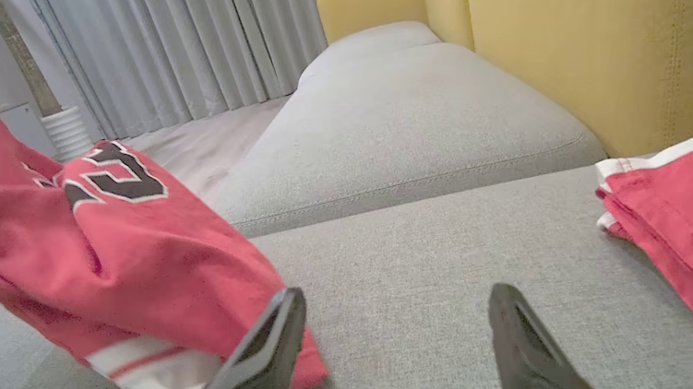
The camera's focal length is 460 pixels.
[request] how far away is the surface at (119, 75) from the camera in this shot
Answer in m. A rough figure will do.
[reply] roughly 3.78 m
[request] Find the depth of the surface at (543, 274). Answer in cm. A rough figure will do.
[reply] roughly 24 cm
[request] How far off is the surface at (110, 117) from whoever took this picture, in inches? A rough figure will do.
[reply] roughly 153 in
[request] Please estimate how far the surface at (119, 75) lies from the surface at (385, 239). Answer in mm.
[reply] roughly 3956 mm
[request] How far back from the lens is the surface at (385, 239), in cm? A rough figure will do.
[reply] roughly 34 cm
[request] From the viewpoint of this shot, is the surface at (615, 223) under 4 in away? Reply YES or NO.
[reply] NO
